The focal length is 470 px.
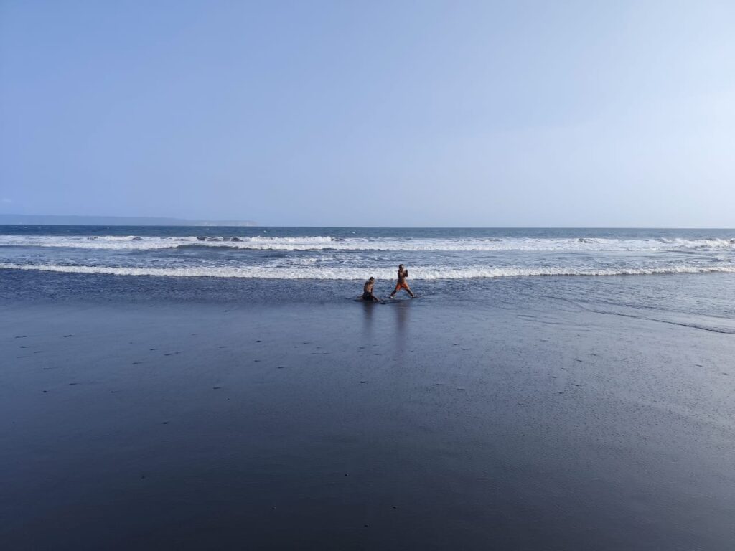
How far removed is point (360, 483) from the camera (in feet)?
12.5

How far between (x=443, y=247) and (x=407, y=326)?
3002cm

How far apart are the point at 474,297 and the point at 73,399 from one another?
10.9 metres

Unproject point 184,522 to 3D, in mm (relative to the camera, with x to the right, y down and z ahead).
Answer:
(-1286, 1734, 3293)

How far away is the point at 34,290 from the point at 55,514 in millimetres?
14651

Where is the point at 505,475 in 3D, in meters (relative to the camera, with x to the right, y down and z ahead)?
(1.17, 1.69, 3.96)

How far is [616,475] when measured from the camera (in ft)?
13.1

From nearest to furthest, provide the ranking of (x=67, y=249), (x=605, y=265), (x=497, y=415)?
1. (x=497, y=415)
2. (x=605, y=265)
3. (x=67, y=249)

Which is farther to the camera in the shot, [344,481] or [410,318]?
[410,318]

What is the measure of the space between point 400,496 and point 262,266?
796 inches

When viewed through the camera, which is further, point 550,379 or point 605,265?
point 605,265

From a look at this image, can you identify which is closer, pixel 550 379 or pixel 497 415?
pixel 497 415

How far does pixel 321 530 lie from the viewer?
3227 millimetres

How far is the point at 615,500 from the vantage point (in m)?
3.62

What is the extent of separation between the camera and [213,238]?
4638 centimetres

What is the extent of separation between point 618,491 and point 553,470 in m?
0.51

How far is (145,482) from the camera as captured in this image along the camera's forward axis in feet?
12.5

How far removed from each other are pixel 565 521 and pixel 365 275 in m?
16.7

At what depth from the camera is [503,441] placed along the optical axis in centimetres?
461

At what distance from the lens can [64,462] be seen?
415 cm

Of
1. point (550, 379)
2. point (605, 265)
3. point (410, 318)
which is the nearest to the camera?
point (550, 379)

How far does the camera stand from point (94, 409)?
214 inches

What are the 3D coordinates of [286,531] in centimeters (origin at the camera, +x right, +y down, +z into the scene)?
(-55, 175, 320)
